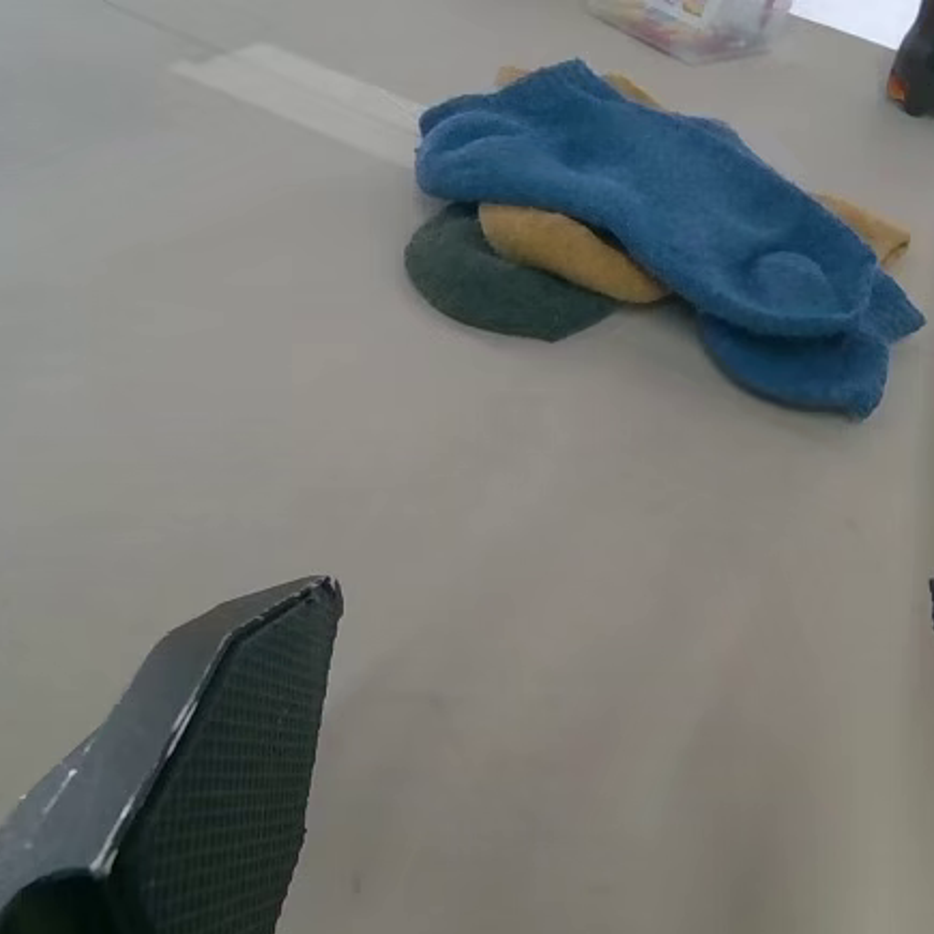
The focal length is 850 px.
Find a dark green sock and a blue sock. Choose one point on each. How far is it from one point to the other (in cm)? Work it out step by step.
Dark green sock: pixel (477, 288), depth ≈ 27.2 cm
Blue sock: pixel (750, 247), depth ≈ 29.0 cm
Gap in the image plane ≈ 9.4 cm
Depth gap = 29.0 - 27.2 = 1.8 cm
Straight-line distance = sqrt(gap in the image plane^2 + depth gap^2) = sqrt(9.4^2 + 1.8^2) = 9.6 cm
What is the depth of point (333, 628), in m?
0.104
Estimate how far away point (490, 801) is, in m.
0.155
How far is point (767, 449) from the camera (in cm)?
25.3
